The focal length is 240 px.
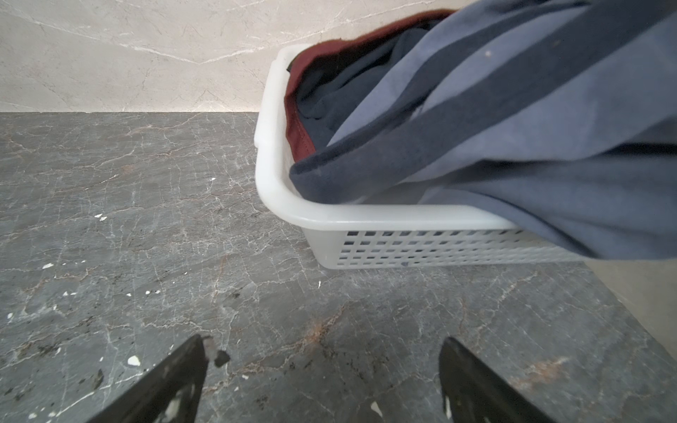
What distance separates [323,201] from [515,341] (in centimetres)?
18.5

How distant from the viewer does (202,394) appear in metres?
0.147

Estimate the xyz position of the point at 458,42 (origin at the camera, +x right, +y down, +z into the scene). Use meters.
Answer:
(0.063, -0.075, 0.113)

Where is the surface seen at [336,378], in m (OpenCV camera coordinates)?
(0.007, 0.104, 0.157)

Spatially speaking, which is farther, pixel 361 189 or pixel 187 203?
pixel 187 203

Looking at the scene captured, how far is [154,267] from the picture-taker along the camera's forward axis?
0.200m

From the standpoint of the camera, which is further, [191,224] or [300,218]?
[191,224]

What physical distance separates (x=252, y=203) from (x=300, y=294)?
11.1cm

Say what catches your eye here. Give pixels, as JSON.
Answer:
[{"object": "basket", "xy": [365, 215]}]

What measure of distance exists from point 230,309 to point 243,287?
1.8cm

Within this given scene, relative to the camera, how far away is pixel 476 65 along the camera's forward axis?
0.090m

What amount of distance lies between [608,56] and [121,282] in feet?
0.958

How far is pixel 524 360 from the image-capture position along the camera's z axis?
0.559 ft

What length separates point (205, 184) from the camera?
0.883 ft

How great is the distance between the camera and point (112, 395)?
0.145 m

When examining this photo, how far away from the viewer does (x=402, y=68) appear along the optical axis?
0.127 metres

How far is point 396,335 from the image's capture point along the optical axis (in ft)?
0.579

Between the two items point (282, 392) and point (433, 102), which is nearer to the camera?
point (433, 102)
